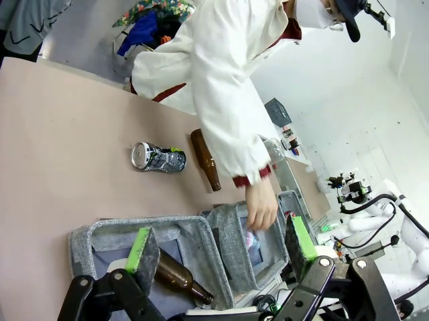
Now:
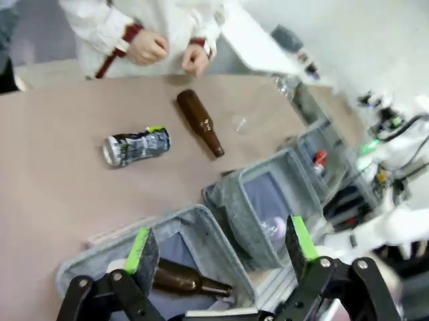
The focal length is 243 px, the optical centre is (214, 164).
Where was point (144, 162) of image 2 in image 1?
[159, 174]
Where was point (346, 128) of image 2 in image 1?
[313, 204]
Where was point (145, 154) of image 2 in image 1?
[163, 168]
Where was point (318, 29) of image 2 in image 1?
[307, 110]
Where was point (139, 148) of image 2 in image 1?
[162, 160]
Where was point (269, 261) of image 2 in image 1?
[247, 282]
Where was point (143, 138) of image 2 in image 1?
[167, 154]
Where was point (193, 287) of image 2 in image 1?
[185, 285]
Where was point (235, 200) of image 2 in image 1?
[229, 224]
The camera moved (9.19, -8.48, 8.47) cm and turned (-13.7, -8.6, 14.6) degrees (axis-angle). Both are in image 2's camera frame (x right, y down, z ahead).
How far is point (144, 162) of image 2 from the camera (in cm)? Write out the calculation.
In image 1: (159, 174)
Lens distortion: small
With the camera's turn undone = (159, 174) rotated by (13.7, 8.6, -14.6) degrees = (193, 125)
Parallax in x = 193 - 144 = 49 px
Pixels from centre = 193 - 214 = -21 px
Depth = (focal length * move right - pixels from centre * move ahead) / parallax = (243 * 9.19 - (-21) * 8.47) / 49 = (2233.17 - (-177.87)) / 49 = 2411.04 / 49 = 49.2 cm
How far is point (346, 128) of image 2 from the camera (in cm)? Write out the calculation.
In image 1: (313, 204)
Lens distortion: too large to triangulate
Depth: about 184.6 cm
